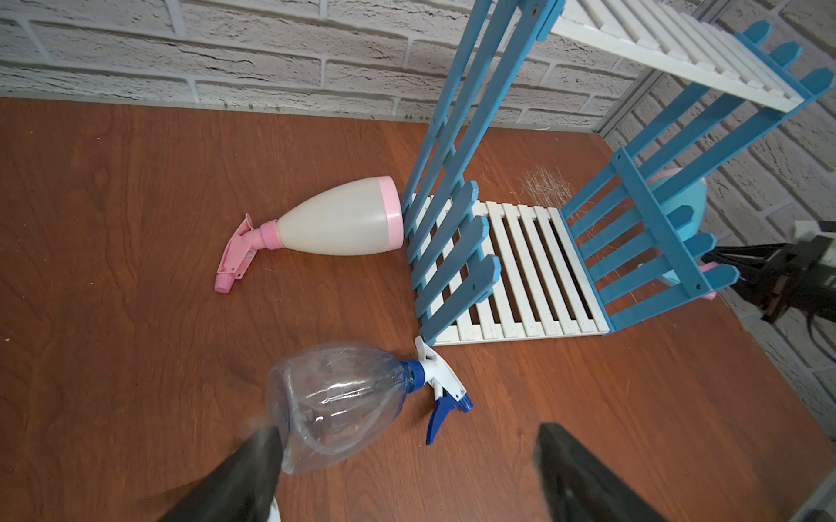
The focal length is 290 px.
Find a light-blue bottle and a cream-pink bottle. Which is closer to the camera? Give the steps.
Light-blue bottle: at (338, 388), depth ≈ 23.2 cm
Cream-pink bottle: at (349, 222), depth ≈ 31.8 cm
Depths: 23.2 < 31.8
Closer to the camera: light-blue bottle
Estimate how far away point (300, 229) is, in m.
0.321
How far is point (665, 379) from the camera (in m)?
0.431
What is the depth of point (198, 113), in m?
0.410
